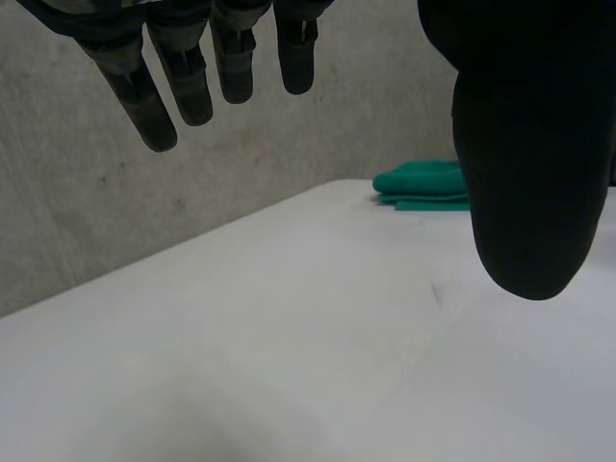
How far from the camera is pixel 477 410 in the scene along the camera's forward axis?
251 millimetres

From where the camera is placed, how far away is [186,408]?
30.2cm

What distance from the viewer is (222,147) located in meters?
0.768

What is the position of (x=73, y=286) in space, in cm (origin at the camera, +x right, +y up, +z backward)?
(-38.3, -8.5, -61.0)

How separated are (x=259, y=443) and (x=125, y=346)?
0.224 m

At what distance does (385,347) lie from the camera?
330 mm

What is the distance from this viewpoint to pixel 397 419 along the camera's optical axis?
256 mm

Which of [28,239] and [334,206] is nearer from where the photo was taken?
[28,239]

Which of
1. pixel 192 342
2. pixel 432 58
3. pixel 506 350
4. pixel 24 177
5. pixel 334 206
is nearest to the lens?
pixel 506 350

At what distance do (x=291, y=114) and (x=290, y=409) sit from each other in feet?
2.380

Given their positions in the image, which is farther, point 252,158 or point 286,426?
point 252,158

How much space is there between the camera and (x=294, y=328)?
38.2cm

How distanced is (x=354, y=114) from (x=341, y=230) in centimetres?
52.5

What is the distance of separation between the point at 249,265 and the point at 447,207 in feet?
1.092

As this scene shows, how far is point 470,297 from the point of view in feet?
1.237

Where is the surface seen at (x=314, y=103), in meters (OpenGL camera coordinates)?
(0.013, 0.321, -0.925)

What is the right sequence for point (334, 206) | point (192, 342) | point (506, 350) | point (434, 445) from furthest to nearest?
point (334, 206), point (192, 342), point (506, 350), point (434, 445)

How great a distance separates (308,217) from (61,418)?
0.504m

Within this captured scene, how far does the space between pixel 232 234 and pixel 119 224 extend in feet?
0.639

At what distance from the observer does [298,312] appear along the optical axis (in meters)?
0.410

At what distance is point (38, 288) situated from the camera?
578mm

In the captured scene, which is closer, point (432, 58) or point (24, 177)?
point (24, 177)

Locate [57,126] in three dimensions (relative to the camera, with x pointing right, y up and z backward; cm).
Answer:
(-38.1, 16.3, -56.7)
